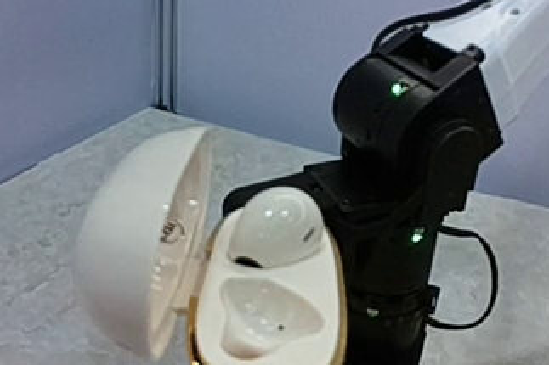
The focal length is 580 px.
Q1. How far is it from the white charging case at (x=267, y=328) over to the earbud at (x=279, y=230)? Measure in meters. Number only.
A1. 0.014

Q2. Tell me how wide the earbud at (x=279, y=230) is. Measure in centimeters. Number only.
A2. 1.2

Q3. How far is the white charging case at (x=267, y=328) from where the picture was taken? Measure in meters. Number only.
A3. 0.071

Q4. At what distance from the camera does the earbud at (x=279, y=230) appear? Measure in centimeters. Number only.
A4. 7.9

